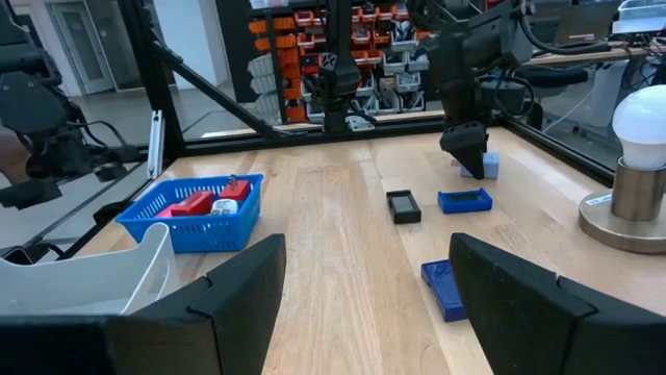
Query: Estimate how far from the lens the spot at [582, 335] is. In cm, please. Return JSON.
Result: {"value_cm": 5.5}
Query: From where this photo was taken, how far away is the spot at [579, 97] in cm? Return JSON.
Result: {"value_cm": 285.5}
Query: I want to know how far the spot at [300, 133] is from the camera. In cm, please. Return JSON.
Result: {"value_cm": 74.6}
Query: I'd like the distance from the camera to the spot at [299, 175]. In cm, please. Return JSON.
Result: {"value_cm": 58.9}
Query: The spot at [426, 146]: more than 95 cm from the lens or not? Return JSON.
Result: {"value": false}
